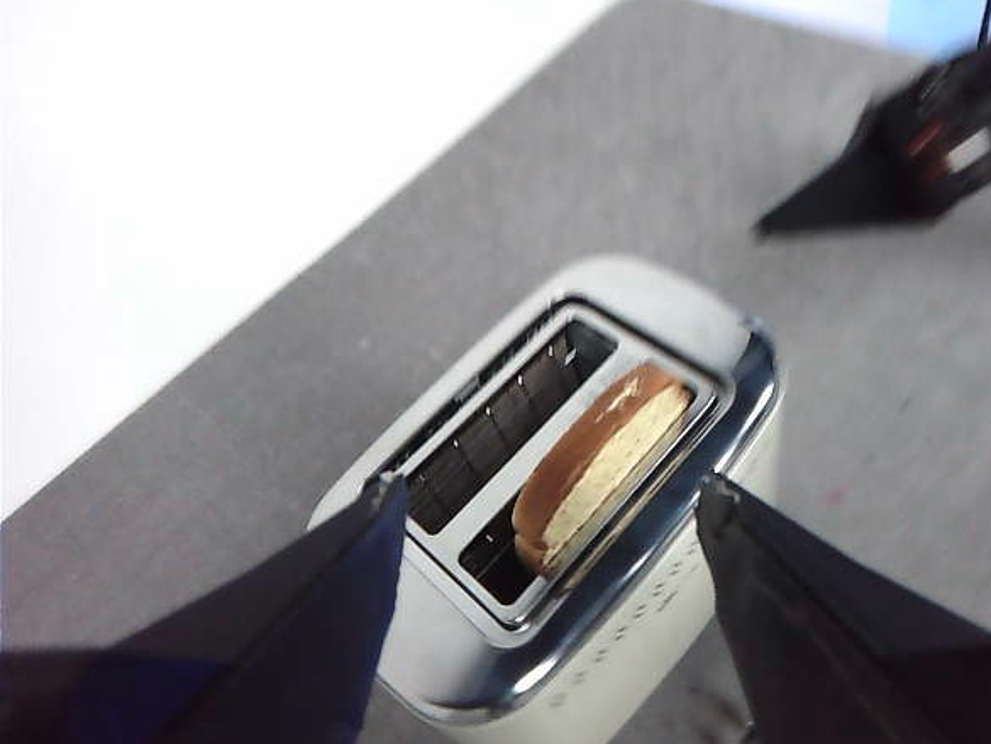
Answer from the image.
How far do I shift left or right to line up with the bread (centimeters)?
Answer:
1.7 cm right
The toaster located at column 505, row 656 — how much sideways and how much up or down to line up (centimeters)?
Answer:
2.2 cm left / 16.9 cm down
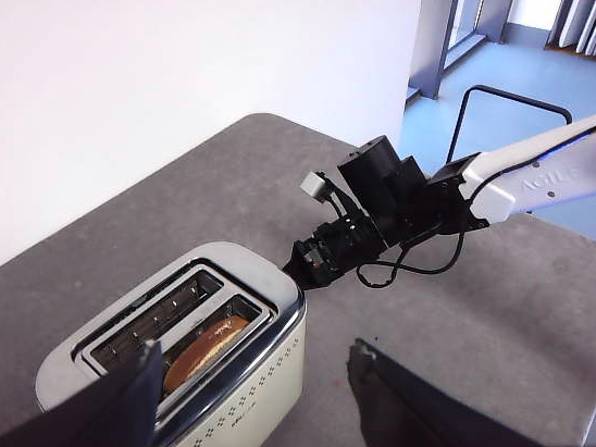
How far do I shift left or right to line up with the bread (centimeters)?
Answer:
3.7 cm left
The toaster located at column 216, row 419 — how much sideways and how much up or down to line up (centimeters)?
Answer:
3.6 cm left / 20.7 cm down
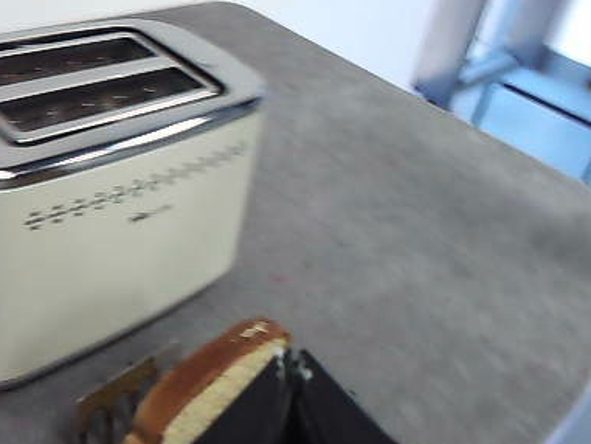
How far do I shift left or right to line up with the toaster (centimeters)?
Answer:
12.9 cm left
